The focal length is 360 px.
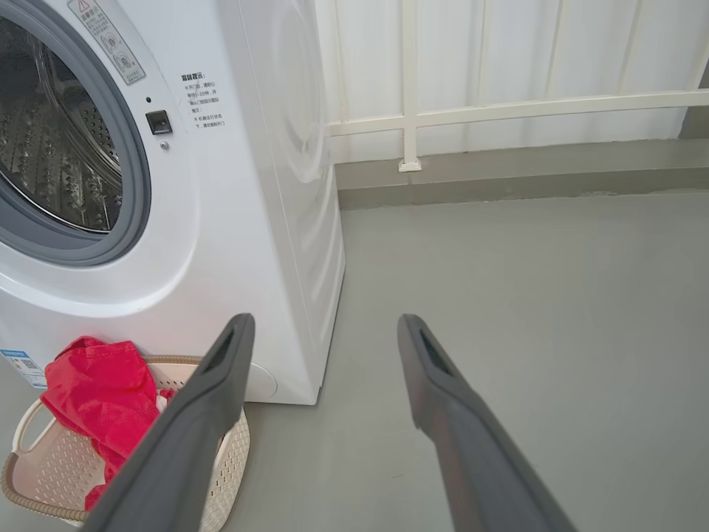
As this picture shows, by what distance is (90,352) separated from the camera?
1.602ft

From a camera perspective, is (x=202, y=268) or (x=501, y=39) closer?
(x=202, y=268)

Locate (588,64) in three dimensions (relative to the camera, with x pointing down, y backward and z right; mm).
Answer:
(-584, -1100, 675)

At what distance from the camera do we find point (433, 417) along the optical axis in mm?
79

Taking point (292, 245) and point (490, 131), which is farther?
point (490, 131)

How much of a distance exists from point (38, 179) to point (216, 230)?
389 millimetres

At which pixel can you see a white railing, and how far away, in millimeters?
(543, 104), 1116 millimeters

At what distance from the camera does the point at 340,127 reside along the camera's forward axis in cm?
115.2

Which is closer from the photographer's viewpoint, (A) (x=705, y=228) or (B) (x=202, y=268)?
(B) (x=202, y=268)

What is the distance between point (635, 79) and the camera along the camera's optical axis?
3.628 ft

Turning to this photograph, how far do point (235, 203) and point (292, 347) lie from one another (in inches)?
8.57

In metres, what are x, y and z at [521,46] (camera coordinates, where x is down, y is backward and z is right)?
(-0.638, -1.088, 0.483)

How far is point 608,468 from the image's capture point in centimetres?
48.2

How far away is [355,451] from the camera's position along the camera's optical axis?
525 millimetres

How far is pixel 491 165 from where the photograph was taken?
1.228 m

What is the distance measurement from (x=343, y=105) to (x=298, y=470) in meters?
1.032

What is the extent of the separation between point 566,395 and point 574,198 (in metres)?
0.762

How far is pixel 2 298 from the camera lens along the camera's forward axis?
0.489 m
